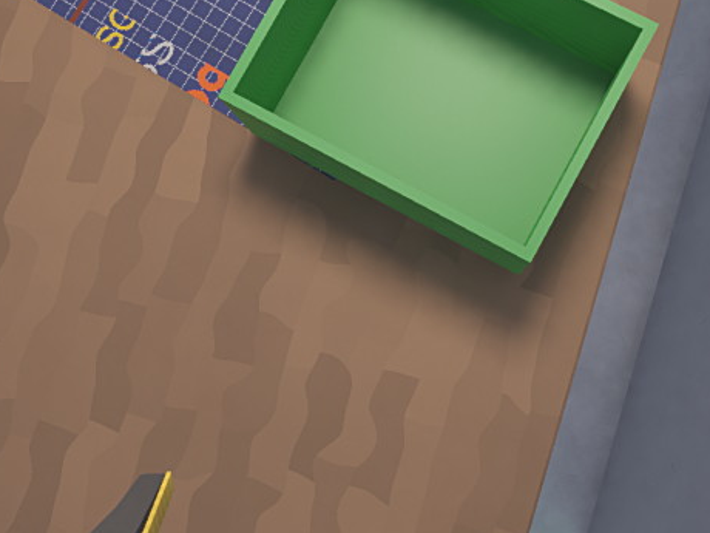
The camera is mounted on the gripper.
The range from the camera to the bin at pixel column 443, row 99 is forty-two centimetres.
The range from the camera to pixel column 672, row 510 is eighty-eight centimetres.
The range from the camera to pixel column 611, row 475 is one hundred twenty centimetres.
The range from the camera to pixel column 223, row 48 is forty-five centimetres.
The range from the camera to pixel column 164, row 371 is forty-three centimetres.
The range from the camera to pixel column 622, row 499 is one hundred nine centimetres.
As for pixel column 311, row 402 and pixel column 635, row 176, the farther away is pixel column 635, row 176.
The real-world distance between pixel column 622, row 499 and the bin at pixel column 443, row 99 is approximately eighty-eight centimetres.
